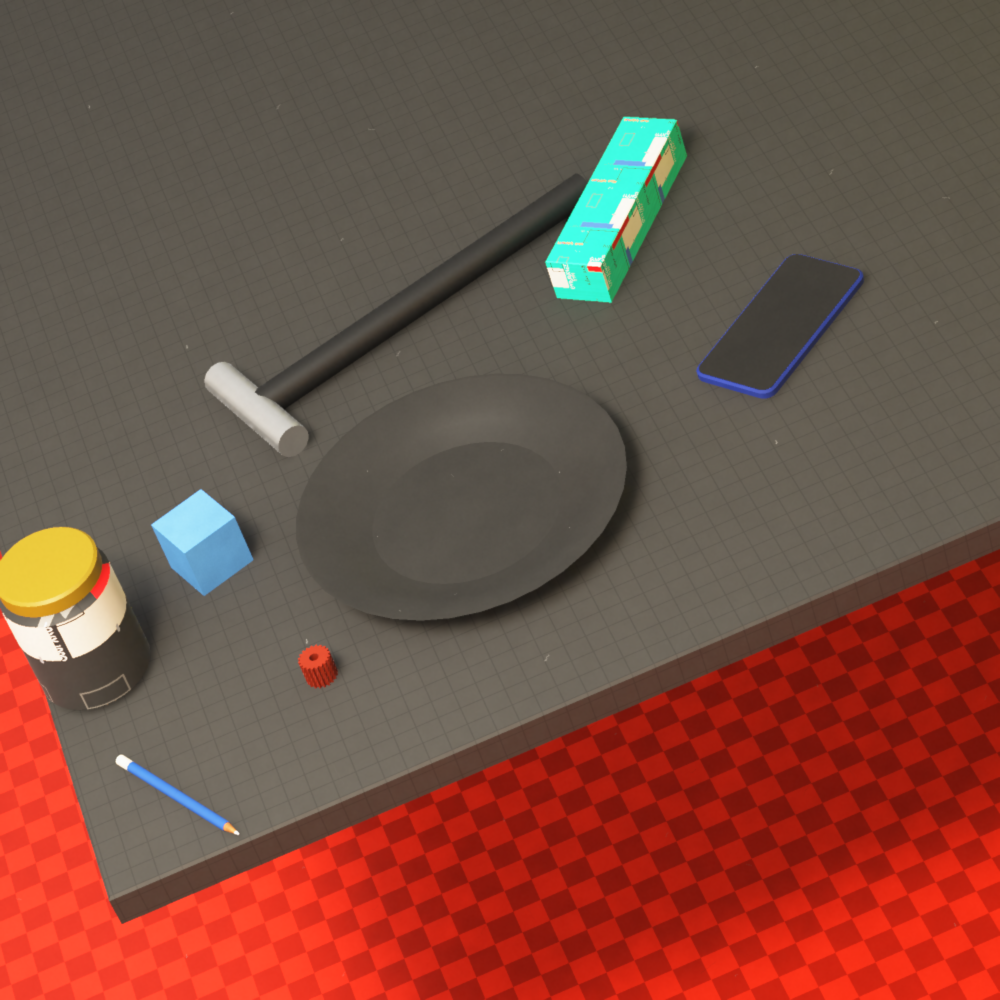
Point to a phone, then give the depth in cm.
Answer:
(780, 326), 245.3 cm

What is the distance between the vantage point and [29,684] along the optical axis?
3.435 metres

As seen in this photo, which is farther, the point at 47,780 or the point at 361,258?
the point at 47,780

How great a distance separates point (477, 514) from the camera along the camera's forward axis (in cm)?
240.0

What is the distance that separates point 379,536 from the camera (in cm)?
241.0

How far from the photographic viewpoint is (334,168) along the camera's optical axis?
2.743 m

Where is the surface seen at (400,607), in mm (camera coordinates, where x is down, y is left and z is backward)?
(76, 70, -2332)

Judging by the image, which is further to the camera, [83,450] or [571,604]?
[83,450]

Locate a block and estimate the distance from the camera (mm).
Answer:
(202, 542), 2394 mm

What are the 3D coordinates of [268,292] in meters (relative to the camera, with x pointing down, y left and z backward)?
(-0.166, 0.185, -2.649)

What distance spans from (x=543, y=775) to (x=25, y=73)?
821 millimetres

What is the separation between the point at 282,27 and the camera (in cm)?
290.6

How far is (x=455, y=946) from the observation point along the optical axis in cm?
304.5

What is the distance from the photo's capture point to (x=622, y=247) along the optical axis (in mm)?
2540

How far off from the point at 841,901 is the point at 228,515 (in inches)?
32.74

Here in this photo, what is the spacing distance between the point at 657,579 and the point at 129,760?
389 millimetres

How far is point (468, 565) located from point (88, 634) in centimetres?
27.4

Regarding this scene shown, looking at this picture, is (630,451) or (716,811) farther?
(716,811)

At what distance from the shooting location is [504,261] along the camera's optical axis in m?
2.601
